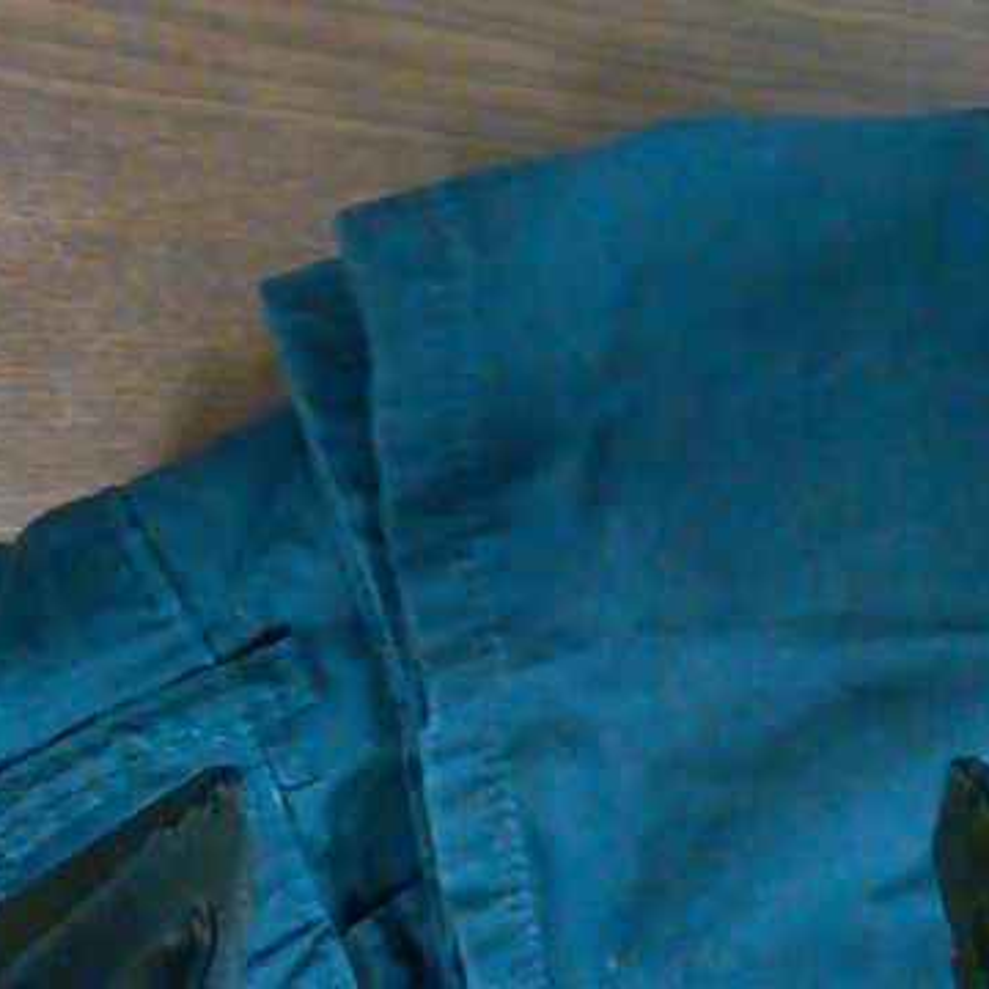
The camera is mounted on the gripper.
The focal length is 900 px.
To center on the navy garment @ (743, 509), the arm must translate right.
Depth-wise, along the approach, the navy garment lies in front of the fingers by 10.2 centimeters.
